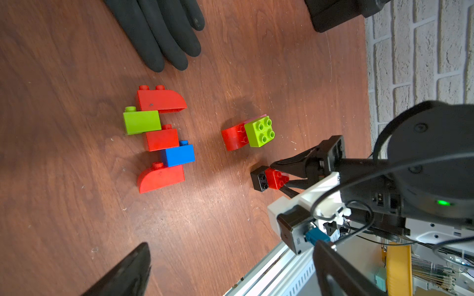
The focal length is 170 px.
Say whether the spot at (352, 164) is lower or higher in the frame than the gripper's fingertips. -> Higher
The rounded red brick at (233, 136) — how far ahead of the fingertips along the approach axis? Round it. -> 0.17 m
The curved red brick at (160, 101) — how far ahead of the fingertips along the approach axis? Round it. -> 0.12 m
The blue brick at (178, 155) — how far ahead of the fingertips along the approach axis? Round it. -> 0.10 m
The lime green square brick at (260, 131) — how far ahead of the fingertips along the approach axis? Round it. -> 0.15 m
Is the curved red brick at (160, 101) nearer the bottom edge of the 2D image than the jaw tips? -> No
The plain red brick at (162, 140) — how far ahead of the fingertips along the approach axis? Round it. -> 0.10 m
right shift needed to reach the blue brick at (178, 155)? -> No
